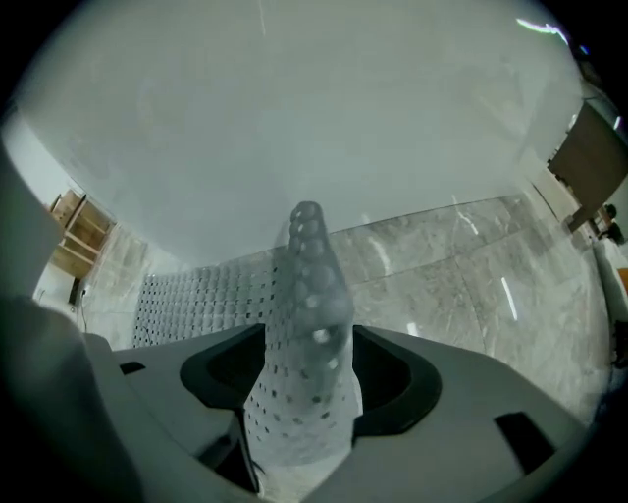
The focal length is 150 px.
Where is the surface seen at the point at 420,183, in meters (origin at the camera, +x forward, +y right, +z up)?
(0.227, 0.209, 0.126)

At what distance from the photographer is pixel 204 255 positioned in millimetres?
282

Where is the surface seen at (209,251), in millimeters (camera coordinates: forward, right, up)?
(275, -209, -4)

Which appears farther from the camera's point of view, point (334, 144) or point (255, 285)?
point (255, 285)

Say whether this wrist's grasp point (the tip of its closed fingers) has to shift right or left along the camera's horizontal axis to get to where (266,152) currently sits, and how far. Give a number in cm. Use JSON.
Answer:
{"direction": "left", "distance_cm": 4.5}

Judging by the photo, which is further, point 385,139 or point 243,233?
point 243,233

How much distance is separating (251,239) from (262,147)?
168 millimetres

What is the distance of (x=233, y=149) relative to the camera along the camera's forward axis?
0.467 feet

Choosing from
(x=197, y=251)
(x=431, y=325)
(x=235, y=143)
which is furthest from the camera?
(x=197, y=251)

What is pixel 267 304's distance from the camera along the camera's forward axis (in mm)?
254

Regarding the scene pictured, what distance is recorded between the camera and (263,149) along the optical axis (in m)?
0.153

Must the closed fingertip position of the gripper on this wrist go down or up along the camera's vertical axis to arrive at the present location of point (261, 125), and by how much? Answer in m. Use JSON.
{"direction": "up", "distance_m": 0.188}

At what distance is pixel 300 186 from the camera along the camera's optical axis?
20.5 cm

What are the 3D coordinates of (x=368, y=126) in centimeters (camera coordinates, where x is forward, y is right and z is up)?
(14.3, 7.2, 15.2)

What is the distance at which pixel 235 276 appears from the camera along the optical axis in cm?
29.1

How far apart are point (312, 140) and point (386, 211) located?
205 millimetres

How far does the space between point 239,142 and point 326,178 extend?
0.401 feet

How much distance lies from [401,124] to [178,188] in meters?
0.315

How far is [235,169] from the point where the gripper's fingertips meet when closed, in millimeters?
187

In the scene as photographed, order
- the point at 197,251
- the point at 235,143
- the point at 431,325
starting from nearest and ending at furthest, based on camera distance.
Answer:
the point at 235,143
the point at 431,325
the point at 197,251

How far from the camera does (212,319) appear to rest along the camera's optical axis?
0.251 meters

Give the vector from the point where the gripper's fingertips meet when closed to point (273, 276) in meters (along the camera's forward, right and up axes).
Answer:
(0.172, -0.063, 0.002)

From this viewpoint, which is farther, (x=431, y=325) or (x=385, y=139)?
(x=431, y=325)

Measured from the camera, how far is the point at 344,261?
10.69 inches

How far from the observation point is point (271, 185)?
0.195 meters

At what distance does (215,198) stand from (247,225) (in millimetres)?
71

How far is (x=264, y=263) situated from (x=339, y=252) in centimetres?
15.2
